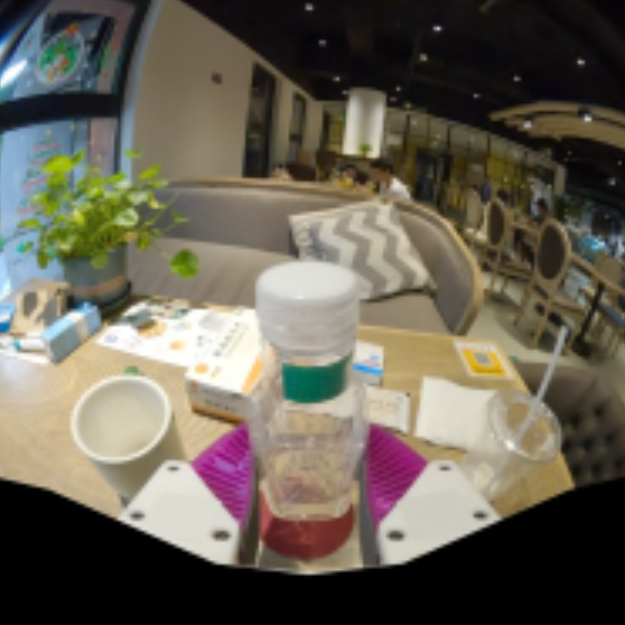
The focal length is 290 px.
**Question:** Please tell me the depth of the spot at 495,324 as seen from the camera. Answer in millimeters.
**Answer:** 2101 millimeters

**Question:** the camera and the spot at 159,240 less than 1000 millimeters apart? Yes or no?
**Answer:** no

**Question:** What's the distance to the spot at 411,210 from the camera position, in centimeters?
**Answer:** 125.0 centimeters

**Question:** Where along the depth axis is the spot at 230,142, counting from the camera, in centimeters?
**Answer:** 266.1 centimeters

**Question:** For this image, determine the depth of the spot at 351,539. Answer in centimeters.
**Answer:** 19.2 centimeters

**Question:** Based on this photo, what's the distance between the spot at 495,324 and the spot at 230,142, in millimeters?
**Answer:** 3108 millimeters

